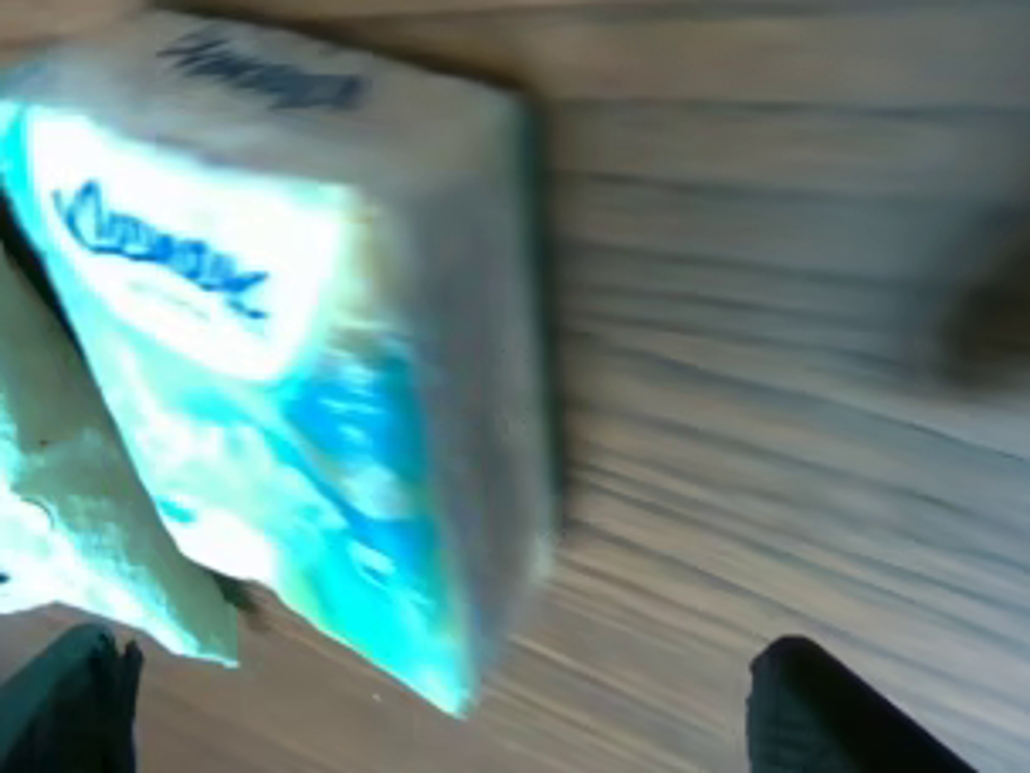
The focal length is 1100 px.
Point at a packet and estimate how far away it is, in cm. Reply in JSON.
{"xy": [265, 184], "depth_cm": 9.5}
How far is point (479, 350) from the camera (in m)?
0.111
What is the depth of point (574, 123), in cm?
10.3
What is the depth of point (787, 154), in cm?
9.3
